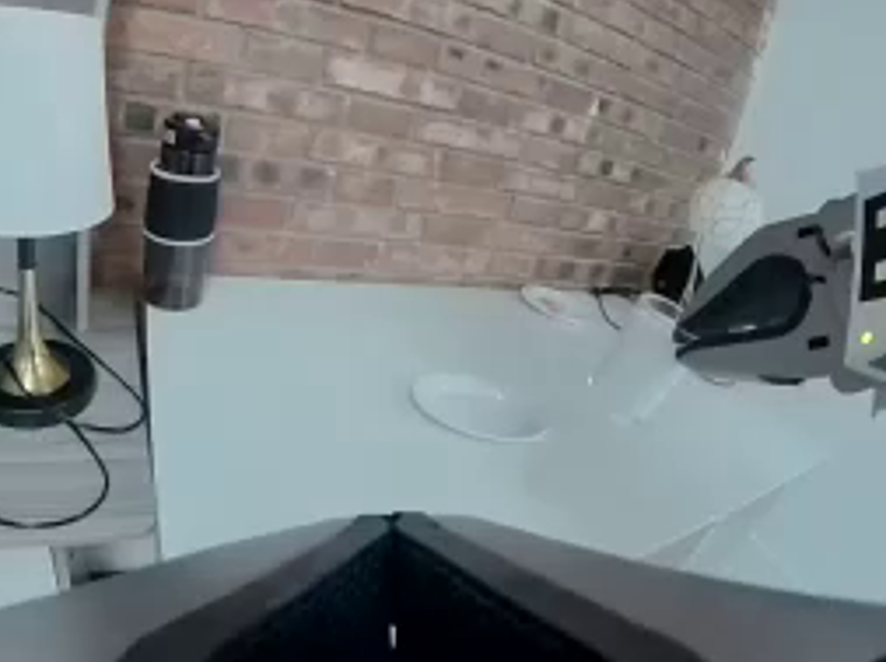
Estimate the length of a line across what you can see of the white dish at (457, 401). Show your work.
Real span ≈ 16.9 cm
Opposite edges: (415, 388), (545, 431)
Span in the image = √((545 - 415)² + (431 - 388)²) = 137 px
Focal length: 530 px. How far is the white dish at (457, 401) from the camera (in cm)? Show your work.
Distance from the camera = focal length × real span / span in the image = 530 × 16.9 / 137 = 65.4 cm
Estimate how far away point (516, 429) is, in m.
0.619
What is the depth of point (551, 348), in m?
0.863
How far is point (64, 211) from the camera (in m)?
0.391
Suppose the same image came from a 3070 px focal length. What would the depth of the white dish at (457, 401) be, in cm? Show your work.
Distance from the camera = focal length × real span / span in the image = 3070 × 16.9 / 137 = 378.7 cm
